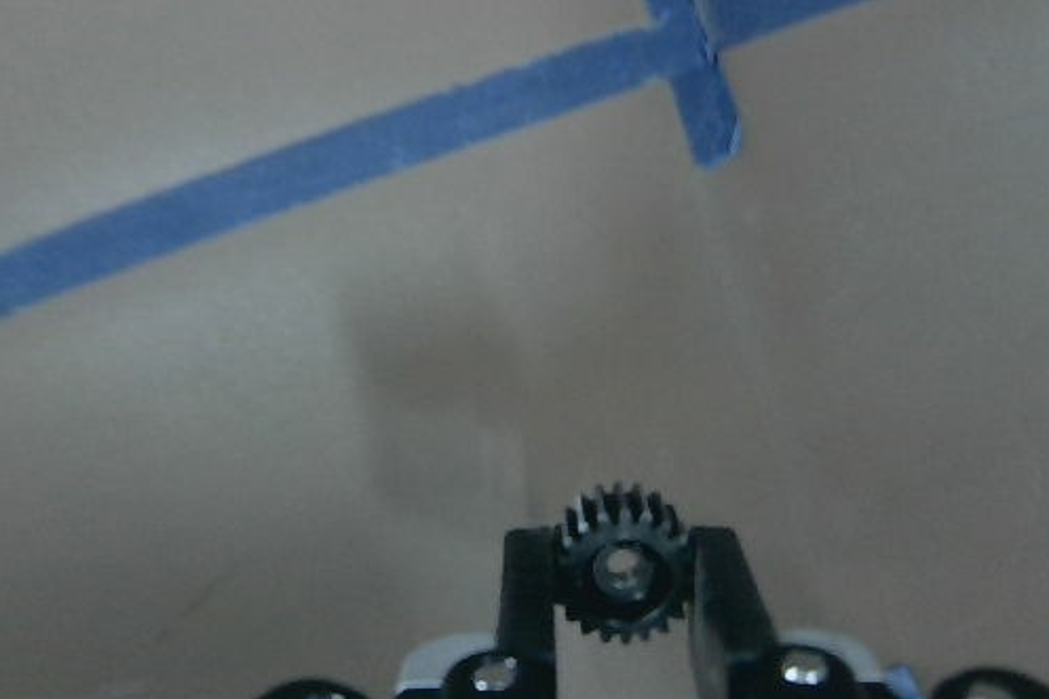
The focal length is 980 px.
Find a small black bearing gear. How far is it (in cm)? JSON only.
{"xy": [625, 556], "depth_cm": 14.5}
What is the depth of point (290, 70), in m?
0.161
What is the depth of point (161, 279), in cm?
16.4
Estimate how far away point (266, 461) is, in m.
0.169
